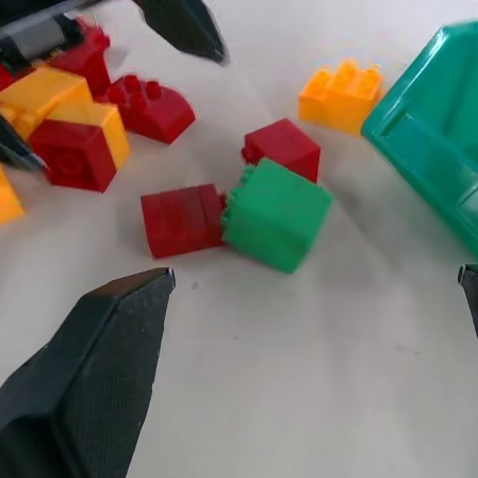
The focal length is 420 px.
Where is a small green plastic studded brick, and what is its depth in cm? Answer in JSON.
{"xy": [276, 212], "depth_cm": 18.2}
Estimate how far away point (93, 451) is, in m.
0.062
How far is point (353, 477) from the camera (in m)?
0.145
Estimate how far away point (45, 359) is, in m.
0.062
